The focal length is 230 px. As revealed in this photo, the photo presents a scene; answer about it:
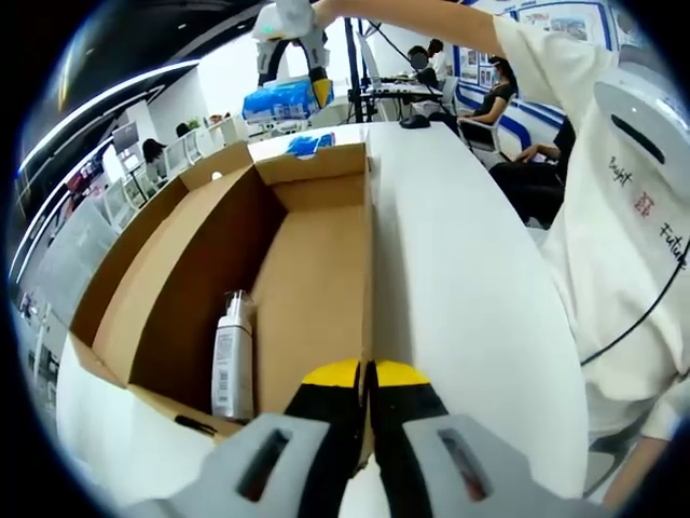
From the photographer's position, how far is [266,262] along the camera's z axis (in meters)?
0.252

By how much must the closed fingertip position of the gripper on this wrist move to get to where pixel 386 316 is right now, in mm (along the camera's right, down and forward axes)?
(25, -3, 72)

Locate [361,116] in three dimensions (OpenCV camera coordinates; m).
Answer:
(0.003, -0.620, 0.815)

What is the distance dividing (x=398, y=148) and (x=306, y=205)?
0.926ft

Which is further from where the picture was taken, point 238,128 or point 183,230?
point 238,128

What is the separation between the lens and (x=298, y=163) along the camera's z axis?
0.260m

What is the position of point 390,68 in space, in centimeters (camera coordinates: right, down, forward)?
(45.8, -298.4, 251.5)

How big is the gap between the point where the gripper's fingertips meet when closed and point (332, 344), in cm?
6.0

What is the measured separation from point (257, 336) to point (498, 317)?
224 mm

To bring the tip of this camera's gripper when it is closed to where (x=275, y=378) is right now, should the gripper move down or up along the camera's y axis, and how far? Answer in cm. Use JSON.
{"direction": "down", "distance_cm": 4.4}

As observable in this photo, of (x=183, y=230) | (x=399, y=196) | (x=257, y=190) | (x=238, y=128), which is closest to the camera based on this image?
(x=183, y=230)

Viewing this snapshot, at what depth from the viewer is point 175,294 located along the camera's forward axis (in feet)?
0.436

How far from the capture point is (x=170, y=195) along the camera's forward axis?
9.82 inches

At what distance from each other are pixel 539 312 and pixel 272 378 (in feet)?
0.837

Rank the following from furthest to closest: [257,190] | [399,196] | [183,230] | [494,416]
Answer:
[399,196]
[257,190]
[183,230]
[494,416]

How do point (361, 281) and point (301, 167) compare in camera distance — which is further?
point (301, 167)

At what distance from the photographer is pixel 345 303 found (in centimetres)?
20.4

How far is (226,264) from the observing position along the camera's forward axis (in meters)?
0.203

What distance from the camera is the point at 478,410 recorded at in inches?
5.04

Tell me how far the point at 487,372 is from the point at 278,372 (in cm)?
17.1

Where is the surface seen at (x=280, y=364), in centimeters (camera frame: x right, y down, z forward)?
(-6.7, 8.5, 16.9)

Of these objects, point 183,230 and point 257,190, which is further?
point 257,190

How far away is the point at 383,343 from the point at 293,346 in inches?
2.99

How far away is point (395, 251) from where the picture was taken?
248mm

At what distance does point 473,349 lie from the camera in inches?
6.42

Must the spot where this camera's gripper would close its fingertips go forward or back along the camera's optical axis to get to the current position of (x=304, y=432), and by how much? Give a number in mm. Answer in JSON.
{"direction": "back", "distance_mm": 74}

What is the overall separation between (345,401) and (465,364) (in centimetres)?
12.9
